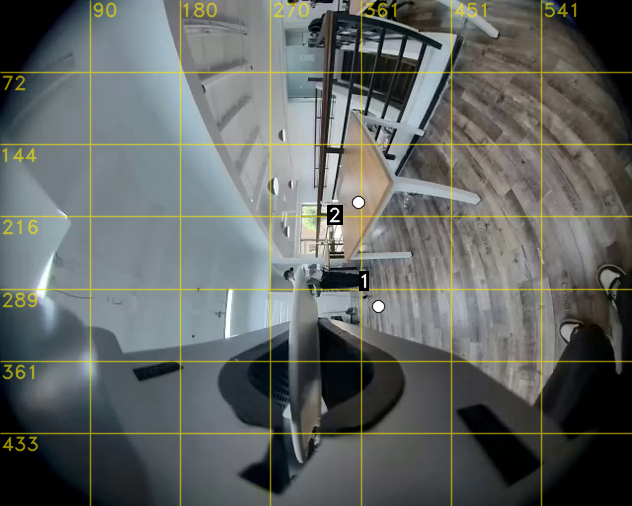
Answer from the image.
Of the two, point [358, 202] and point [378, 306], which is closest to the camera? Point [358, 202]
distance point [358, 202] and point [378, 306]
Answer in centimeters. 184 cm
